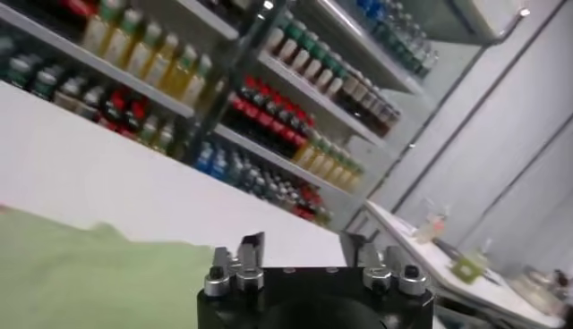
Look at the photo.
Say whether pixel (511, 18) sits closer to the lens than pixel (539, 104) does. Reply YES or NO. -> YES
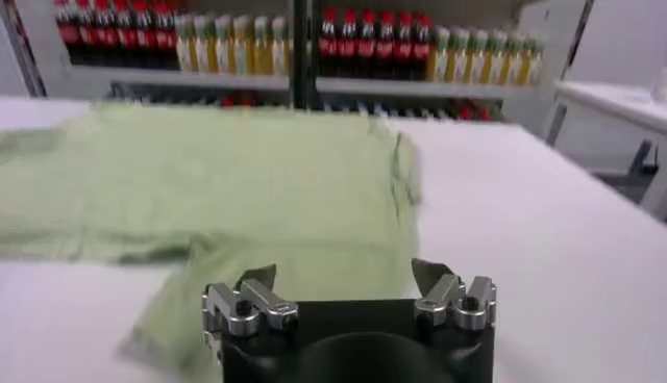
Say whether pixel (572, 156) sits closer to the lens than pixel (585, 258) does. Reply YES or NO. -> NO
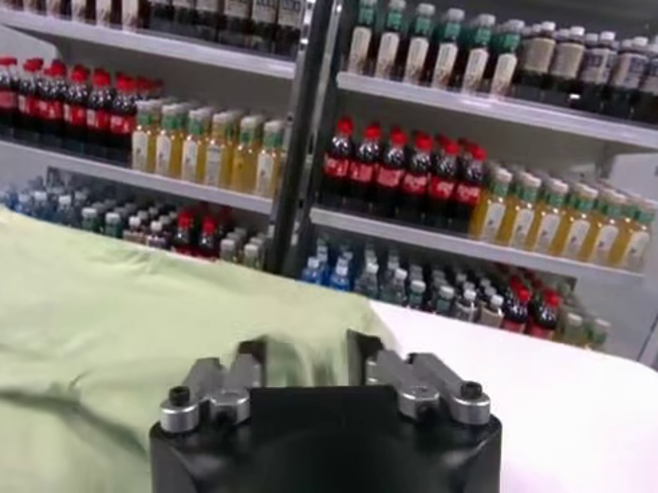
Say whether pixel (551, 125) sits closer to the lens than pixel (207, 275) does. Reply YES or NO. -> NO
